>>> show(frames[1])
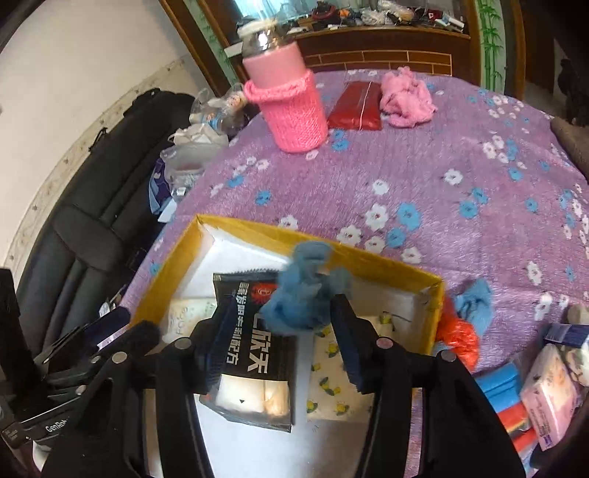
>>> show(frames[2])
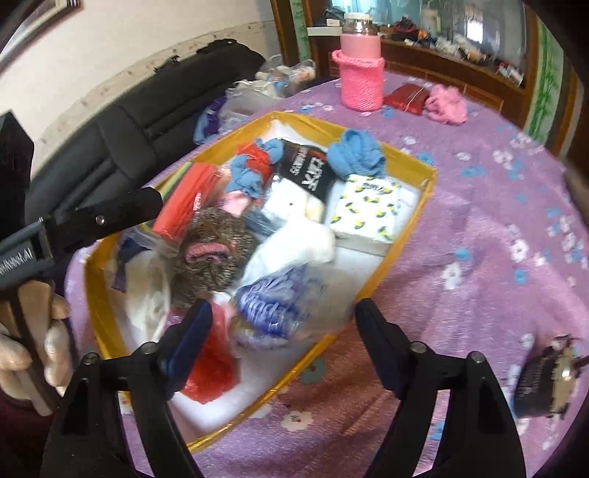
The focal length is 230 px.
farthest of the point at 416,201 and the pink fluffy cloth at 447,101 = the pink fluffy cloth at 447,101
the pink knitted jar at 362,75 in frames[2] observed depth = 11 inches
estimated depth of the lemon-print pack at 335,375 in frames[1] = 5 inches
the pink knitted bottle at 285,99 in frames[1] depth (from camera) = 9 inches
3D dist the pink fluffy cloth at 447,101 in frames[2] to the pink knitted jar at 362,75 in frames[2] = 7 inches
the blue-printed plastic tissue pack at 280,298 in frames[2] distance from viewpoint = 5 inches
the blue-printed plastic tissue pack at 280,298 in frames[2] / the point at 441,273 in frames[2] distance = 5 inches
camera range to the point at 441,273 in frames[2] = 6 inches
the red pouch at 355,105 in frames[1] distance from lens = 11 inches
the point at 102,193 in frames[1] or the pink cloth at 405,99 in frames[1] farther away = the point at 102,193 in frames[1]
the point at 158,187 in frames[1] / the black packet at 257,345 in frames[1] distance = 39 inches
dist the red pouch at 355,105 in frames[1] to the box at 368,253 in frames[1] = 10 inches
